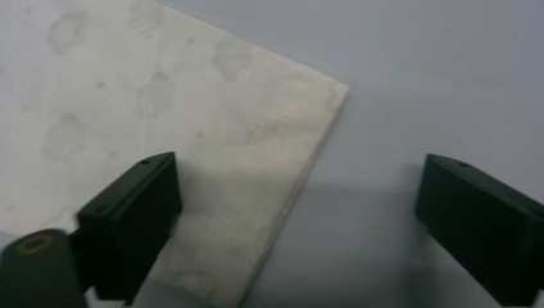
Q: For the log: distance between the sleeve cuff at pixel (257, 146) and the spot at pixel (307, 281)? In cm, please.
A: 5.0
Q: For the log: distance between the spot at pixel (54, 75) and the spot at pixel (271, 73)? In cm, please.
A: 8.4
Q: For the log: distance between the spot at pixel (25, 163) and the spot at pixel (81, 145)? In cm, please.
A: 2.2
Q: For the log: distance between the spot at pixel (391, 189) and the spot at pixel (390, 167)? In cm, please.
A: 0.8
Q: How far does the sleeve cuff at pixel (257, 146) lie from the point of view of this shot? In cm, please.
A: 10.1
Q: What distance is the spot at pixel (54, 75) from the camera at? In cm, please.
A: 10.7
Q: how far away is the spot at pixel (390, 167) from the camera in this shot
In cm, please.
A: 10.1
